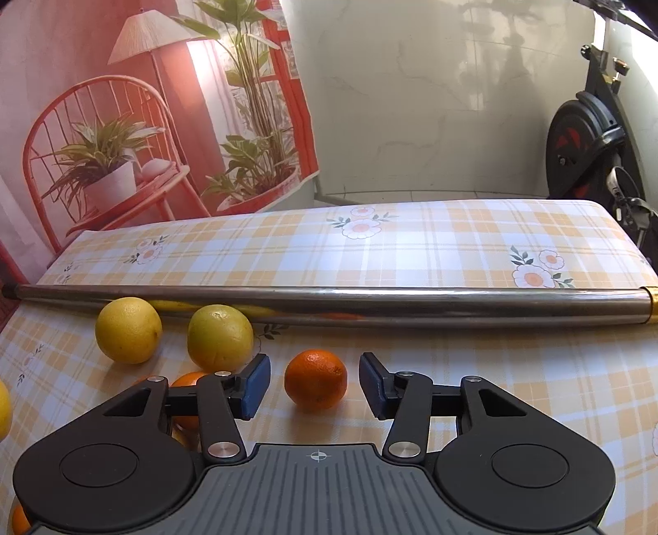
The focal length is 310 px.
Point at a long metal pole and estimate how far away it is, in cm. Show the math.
Pixel: (286, 305)
Edges: (330, 287), (330, 325)
Size in pixels = 325 − 287 = 38 px
True size ≈ 2.6 cm
Distance = focal length × true size ÷ size in pixels = 310 × 2.6 ÷ 38 = 21.2 cm
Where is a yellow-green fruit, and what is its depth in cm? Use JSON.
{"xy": [128, 326], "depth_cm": 19.9}
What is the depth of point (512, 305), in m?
0.166
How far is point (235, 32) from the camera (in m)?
0.641
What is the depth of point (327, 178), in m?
1.203
